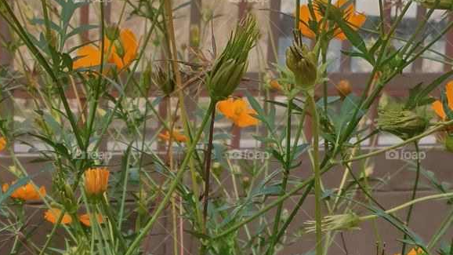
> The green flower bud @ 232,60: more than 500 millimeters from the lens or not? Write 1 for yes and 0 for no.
0
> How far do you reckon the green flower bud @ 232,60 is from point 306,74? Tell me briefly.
Estimated: 22 millimeters.
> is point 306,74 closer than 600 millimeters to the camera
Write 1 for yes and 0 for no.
1
